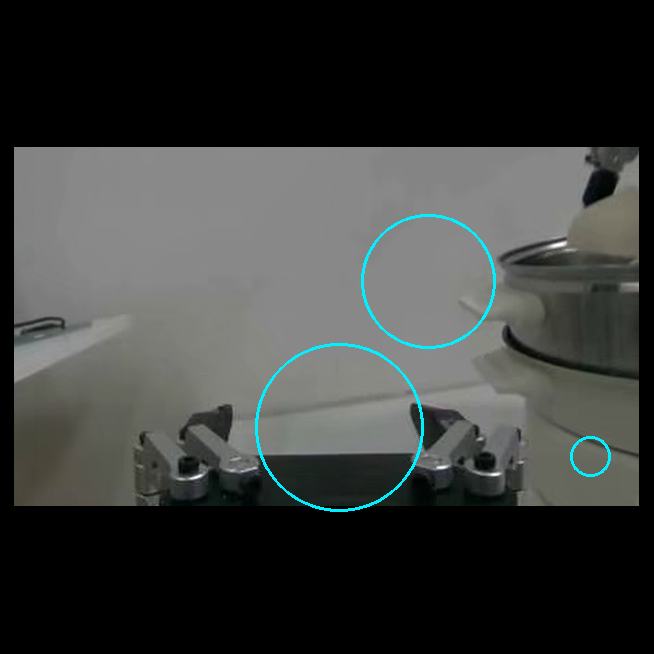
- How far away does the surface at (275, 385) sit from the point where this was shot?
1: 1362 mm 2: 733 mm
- 2
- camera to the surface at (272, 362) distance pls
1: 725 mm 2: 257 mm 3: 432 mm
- 1
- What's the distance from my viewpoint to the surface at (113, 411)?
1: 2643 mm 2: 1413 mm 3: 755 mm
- 3
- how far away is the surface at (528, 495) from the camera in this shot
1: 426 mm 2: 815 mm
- 1
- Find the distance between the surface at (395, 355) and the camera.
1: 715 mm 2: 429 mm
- 1
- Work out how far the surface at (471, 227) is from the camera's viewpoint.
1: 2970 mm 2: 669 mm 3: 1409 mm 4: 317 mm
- 2
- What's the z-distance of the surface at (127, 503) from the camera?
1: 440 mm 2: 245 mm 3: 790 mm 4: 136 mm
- 3
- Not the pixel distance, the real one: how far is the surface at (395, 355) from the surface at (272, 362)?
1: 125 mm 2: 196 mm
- 2
